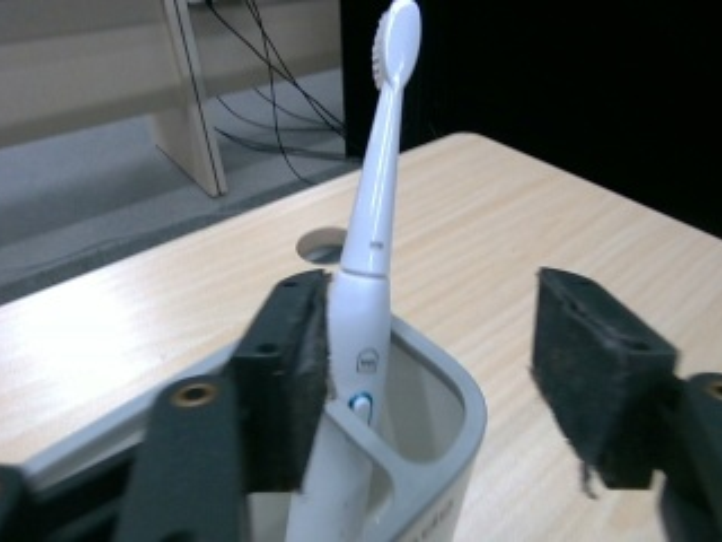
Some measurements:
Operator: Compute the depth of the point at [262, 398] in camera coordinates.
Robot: 7.3 cm
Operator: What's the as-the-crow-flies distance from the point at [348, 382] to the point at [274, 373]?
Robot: 7.2 cm
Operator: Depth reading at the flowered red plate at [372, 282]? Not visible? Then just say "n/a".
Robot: n/a
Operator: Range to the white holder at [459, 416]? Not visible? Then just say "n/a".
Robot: 14.1 cm
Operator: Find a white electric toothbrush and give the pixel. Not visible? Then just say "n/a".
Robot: [373, 204]
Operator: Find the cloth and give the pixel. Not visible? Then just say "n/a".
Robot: n/a
